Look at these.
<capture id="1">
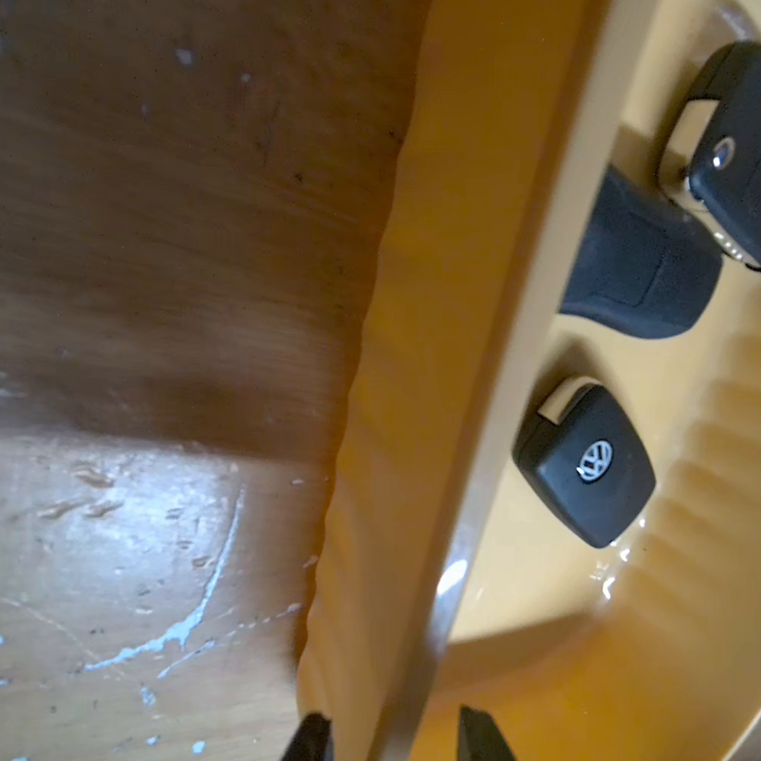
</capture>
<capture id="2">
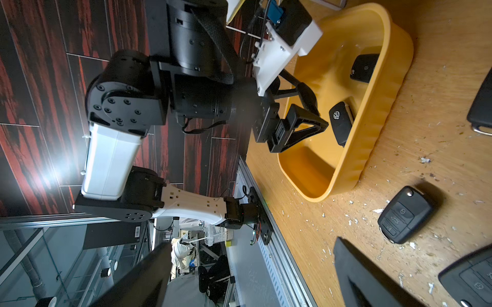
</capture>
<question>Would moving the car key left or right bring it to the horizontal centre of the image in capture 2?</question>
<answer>left</answer>
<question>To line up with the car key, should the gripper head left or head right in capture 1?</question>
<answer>right</answer>
